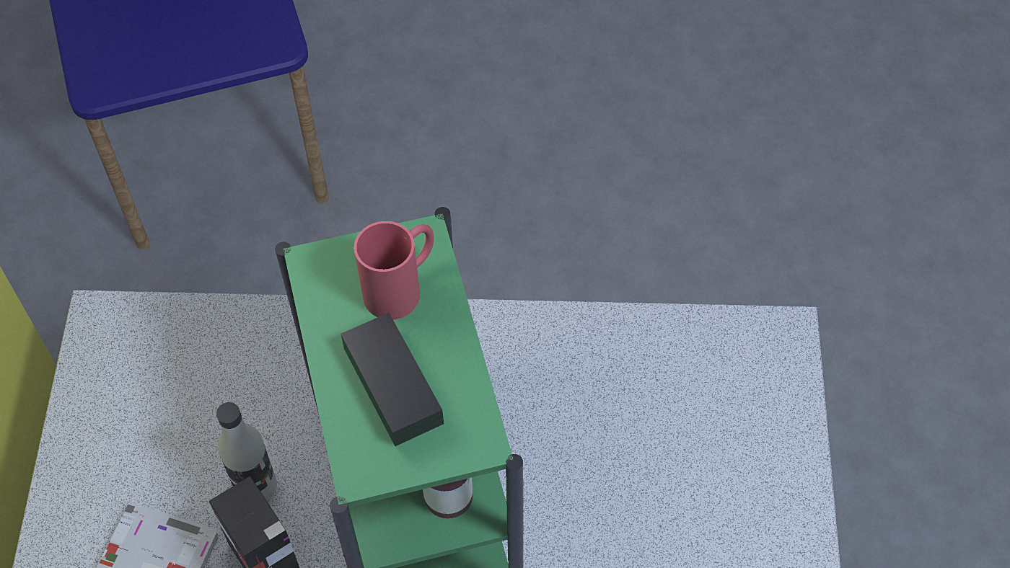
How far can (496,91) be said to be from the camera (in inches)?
127.60

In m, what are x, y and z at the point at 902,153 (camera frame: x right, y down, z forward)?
(0.848, -0.279, 3.141)

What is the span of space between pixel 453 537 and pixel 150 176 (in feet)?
5.20

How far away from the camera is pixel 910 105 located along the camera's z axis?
3207 millimetres

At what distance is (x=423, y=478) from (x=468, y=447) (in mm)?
62

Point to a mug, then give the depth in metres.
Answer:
[388,254], 1.728 metres

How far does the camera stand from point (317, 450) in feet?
6.95

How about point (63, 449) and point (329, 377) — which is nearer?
point (329, 377)

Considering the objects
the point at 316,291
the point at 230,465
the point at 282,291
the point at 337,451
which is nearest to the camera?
the point at 337,451

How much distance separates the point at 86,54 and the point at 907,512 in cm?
173.1

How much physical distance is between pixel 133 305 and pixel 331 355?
65.7 centimetres

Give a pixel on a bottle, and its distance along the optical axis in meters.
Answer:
(244, 450), 1.946 meters

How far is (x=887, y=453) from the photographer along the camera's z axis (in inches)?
109.27

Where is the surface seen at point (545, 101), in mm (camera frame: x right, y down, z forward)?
(88, -398, 3224)

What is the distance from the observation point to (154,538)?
2034mm

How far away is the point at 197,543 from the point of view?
2029mm

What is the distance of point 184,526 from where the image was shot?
2.04m

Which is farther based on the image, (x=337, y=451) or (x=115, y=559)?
(x=115, y=559)

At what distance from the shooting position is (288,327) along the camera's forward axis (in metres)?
2.23
